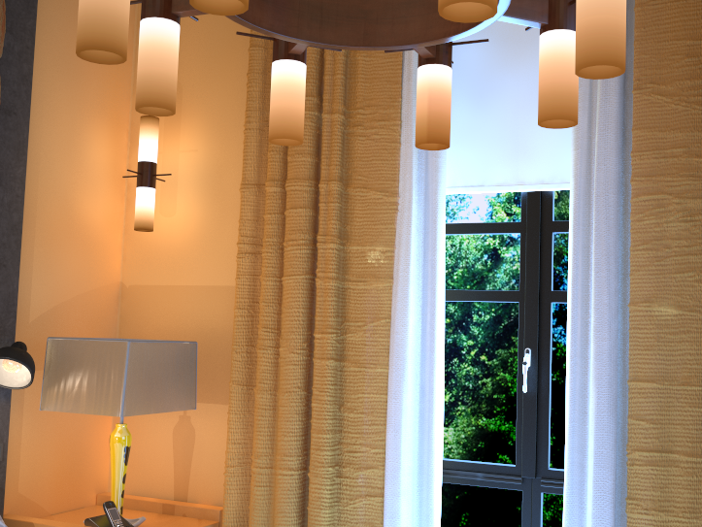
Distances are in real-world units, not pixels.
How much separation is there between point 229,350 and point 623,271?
1.80 meters

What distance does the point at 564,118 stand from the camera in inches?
72.2

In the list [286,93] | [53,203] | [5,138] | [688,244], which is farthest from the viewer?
[53,203]

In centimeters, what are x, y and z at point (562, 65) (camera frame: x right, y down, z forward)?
(46, -43, 184)

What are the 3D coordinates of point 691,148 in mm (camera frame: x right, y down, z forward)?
(1231, -417, 3083)

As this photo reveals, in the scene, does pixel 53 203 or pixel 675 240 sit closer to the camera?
pixel 675 240

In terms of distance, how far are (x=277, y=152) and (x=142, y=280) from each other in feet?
3.38

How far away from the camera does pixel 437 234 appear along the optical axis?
3515 mm

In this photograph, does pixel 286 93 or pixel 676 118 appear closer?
pixel 286 93

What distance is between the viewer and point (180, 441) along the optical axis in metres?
4.05

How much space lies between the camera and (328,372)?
3.53m

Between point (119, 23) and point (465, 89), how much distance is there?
8.31 ft

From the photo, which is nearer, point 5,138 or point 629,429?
point 629,429

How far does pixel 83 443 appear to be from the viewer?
4.04 meters

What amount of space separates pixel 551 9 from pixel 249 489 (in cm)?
255

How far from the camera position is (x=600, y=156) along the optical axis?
3209mm

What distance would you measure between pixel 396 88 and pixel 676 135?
1.14 meters

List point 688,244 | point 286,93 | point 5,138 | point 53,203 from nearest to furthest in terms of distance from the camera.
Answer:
point 286,93 < point 688,244 < point 5,138 < point 53,203

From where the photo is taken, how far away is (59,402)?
3471mm

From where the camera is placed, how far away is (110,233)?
4.21 metres

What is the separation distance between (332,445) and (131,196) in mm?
1675

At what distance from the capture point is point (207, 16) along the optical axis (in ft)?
13.8

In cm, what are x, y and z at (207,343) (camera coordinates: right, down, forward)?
(-67, 37, 404)
